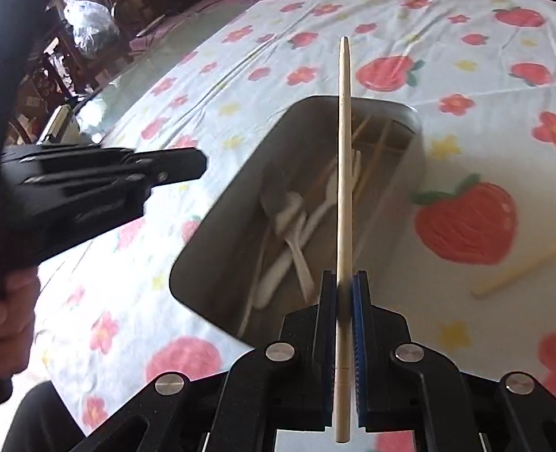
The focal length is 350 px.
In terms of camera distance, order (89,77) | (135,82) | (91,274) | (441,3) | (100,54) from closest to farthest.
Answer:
(91,274)
(441,3)
(135,82)
(89,77)
(100,54)

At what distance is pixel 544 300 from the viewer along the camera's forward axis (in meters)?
0.177

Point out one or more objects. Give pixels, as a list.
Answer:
- pale chopstick (343,152)

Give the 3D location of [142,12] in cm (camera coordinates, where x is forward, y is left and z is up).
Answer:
(145.7, 73.6, 103.0)

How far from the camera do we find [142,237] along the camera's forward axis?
0.364 meters

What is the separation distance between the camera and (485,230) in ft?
0.730

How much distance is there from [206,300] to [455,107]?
0.943 ft

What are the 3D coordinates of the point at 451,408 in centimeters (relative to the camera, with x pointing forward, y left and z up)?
(5.9, -3.3, -3.8)

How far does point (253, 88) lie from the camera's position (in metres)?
0.459

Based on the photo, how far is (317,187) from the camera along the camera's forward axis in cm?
30.6

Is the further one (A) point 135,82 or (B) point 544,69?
(A) point 135,82

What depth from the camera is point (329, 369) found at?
80mm

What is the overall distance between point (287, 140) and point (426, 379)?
0.869 ft

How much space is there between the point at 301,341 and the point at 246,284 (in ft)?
0.620

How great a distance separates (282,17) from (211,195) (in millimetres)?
451

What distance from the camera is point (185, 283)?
0.820 feet

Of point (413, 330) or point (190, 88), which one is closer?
point (413, 330)

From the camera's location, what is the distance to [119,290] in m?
0.333
